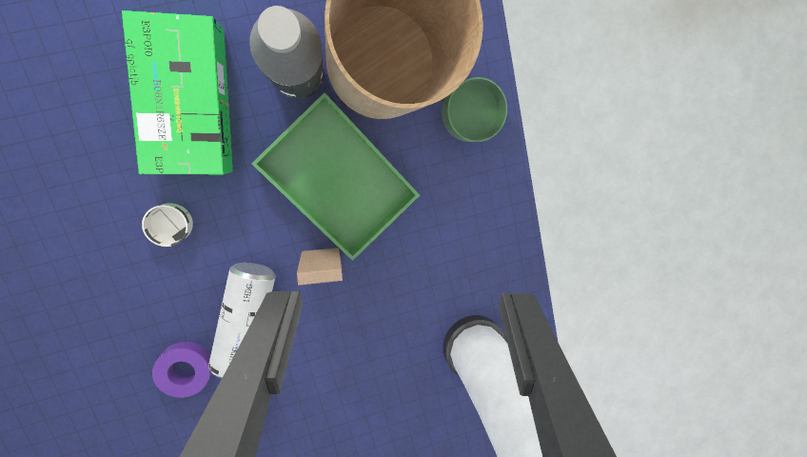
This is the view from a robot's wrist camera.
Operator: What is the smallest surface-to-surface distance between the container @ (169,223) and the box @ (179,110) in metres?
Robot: approximately 0.04 meters
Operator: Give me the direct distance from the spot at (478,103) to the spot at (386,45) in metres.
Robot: approximately 0.13 meters
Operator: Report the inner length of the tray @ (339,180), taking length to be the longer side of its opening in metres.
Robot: approximately 0.15 meters
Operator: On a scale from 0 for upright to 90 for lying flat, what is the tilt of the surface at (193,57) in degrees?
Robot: approximately 90 degrees
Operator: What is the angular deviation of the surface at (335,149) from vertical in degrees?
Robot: approximately 90 degrees
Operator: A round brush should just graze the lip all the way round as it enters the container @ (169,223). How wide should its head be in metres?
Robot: approximately 0.04 meters
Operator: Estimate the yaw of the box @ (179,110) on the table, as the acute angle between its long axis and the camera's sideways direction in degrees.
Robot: approximately 89 degrees
